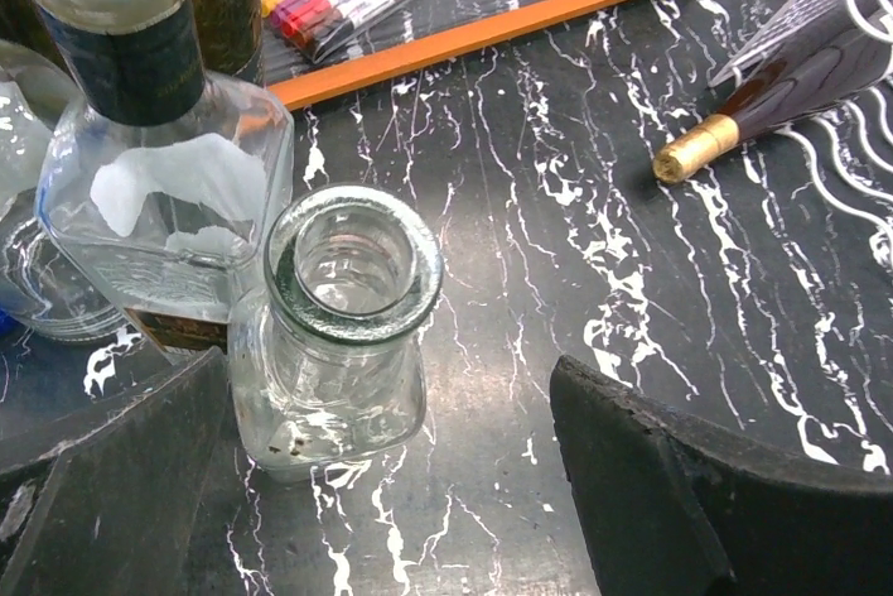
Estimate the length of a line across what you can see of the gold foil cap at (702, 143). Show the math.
Real span ≈ 7.0 cm
Edge pixels: (655, 175), (735, 122)
Span in pixels = √((735 - 655)² + (175 - 122)²) = 96 px
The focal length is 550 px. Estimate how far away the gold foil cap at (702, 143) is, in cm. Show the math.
Distance from the camera = focal length × real span / span in pixels = 550 × 7.0 / 96 = 40.1 cm
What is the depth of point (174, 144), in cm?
14.0
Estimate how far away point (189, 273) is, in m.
0.167
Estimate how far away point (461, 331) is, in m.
0.365
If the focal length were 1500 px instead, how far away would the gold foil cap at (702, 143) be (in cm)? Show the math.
Distance from the camera = focal length × real span / span in pixels = 1500 × 7.0 / 96 = 109.4 cm
